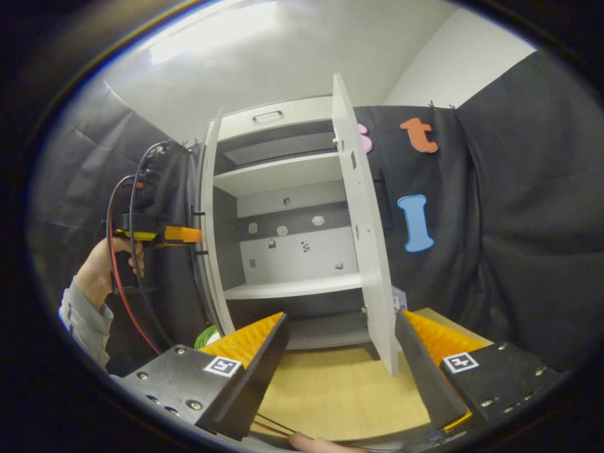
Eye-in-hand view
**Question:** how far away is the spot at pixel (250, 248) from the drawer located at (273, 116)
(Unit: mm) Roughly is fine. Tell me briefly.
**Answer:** ~604 millimeters

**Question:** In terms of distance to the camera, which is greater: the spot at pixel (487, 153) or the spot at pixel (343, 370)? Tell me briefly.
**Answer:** The spot at pixel (487, 153), by depth.

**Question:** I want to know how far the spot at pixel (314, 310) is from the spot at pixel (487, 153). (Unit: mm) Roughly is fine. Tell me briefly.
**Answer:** Straight line: 1267 millimeters.

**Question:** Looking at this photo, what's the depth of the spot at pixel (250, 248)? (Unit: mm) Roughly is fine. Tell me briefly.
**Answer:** The depth is 864 millimeters.

